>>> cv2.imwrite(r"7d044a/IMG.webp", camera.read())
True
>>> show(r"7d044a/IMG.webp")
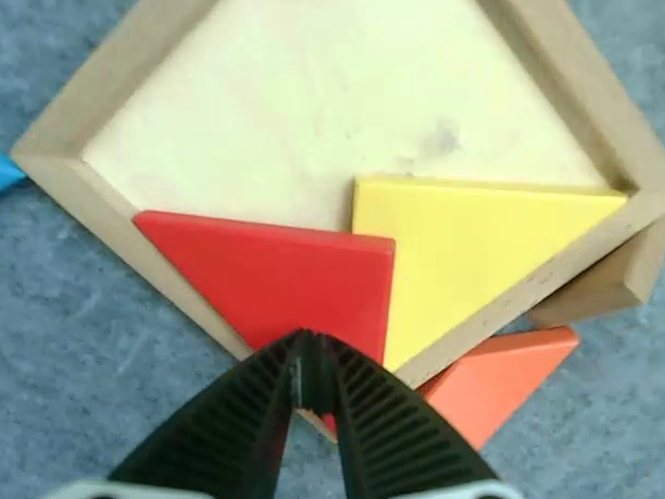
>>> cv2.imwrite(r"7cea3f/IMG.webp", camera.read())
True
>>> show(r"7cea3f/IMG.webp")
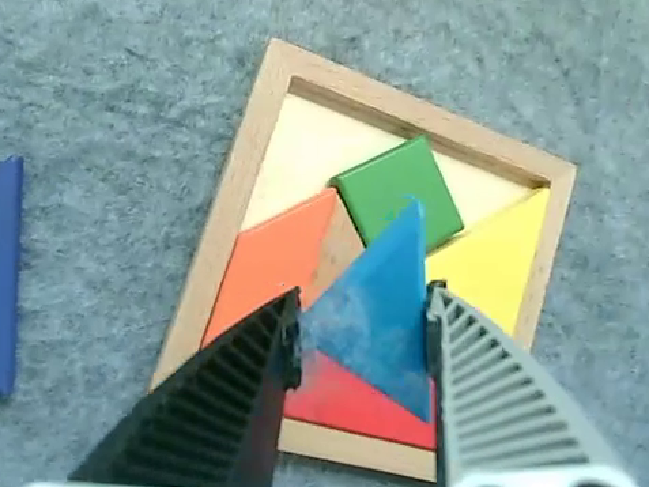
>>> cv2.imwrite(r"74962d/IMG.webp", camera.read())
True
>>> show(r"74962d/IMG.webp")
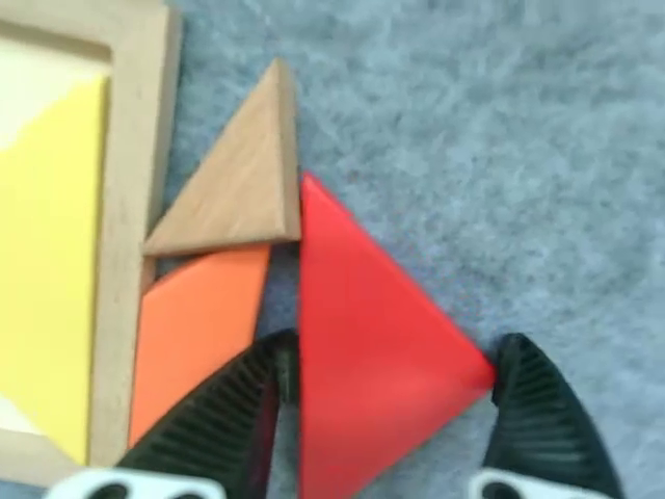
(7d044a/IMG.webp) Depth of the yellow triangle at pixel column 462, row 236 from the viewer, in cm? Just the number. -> 12.5
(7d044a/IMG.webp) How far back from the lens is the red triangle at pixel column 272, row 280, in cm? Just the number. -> 12.3
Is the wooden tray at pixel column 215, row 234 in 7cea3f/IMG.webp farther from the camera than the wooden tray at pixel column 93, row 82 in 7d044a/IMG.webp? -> yes
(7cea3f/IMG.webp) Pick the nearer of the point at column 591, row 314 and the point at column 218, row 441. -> point at column 218, row 441
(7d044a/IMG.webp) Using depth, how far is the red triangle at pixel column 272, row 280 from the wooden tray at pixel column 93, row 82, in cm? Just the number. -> 6.2
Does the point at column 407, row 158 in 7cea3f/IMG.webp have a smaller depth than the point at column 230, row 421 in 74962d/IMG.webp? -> no
